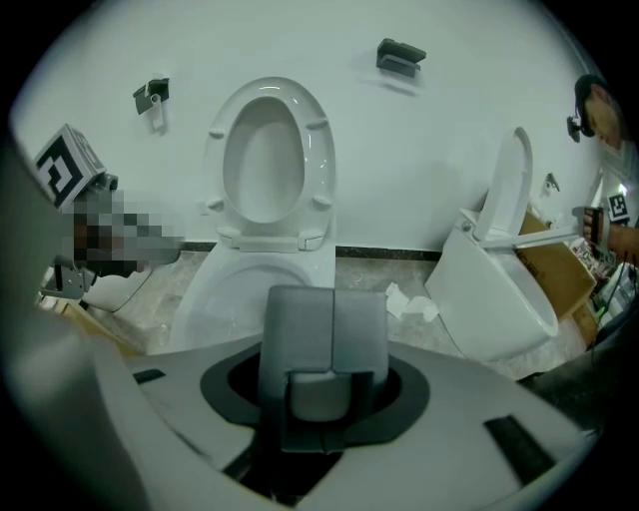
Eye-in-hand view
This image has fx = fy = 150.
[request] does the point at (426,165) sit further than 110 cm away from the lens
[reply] No.
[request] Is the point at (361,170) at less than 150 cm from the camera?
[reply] Yes.
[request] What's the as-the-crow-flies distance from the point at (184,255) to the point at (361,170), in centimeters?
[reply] 132 cm.
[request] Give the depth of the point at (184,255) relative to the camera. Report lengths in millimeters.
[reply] 919 mm.
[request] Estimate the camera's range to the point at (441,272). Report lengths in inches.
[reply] 26 in.
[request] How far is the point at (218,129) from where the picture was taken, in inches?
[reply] 10 in.
